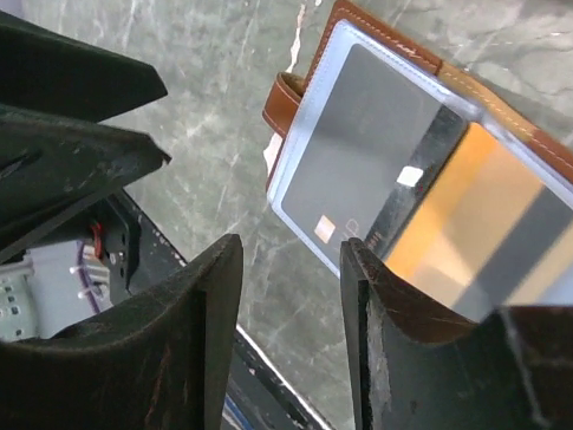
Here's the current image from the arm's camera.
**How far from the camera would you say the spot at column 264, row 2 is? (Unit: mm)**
227 millimeters.

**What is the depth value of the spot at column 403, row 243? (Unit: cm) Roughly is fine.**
17 centimeters.

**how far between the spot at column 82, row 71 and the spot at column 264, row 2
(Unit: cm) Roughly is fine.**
10 centimeters.

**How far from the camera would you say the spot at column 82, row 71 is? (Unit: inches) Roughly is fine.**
7 inches.

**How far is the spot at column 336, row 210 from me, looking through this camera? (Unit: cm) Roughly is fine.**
20 centimeters.

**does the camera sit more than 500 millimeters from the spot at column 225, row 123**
No.

